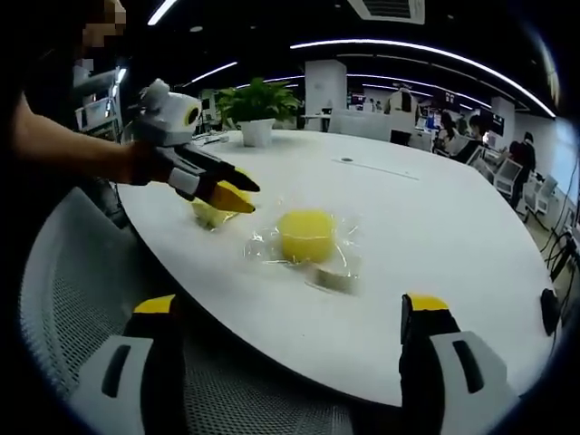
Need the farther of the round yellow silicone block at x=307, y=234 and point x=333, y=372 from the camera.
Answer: the round yellow silicone block at x=307, y=234
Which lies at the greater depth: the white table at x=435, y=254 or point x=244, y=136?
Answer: point x=244, y=136
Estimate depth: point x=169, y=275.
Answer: 224 mm
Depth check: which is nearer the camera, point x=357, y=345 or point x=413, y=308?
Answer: point x=413, y=308
